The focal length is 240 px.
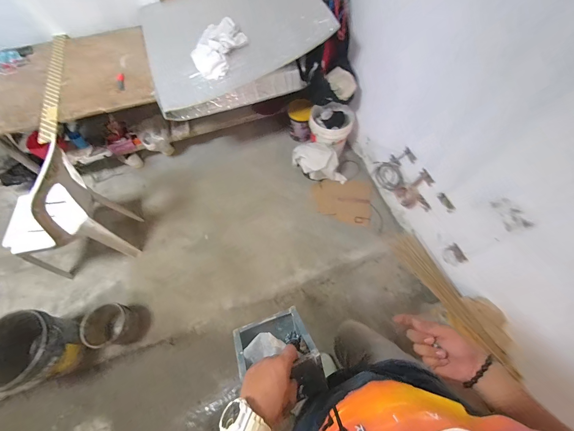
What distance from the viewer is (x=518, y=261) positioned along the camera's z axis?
0.972 metres

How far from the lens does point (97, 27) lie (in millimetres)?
1611

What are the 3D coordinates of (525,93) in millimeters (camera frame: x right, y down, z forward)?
(637, -326, 649)

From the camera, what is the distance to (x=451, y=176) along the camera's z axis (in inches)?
43.19

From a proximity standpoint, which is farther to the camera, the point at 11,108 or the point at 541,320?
the point at 11,108

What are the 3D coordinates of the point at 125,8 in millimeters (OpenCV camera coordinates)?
(-1051, -1345, 1585)

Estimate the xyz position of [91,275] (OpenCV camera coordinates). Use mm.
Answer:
(-1187, 365, 1474)

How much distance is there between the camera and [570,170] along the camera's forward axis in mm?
621

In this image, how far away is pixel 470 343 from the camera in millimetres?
1095

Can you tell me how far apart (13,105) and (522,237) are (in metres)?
2.417

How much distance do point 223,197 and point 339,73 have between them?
1.079 metres

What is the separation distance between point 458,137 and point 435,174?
232 mm

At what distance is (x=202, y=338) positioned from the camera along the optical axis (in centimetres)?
134.5

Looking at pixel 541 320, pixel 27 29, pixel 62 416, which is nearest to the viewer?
pixel 541 320

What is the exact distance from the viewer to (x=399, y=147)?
1.400 metres

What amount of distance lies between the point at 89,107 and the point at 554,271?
2123 mm

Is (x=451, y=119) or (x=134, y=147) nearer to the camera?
(x=451, y=119)

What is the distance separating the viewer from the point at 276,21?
137.1 cm

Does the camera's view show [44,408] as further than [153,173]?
No

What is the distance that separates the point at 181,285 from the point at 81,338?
0.494 metres

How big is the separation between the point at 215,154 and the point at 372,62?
1240 millimetres

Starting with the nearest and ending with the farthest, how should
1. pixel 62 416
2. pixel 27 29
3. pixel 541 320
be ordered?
pixel 541 320 → pixel 62 416 → pixel 27 29

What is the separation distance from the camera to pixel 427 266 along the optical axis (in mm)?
1244
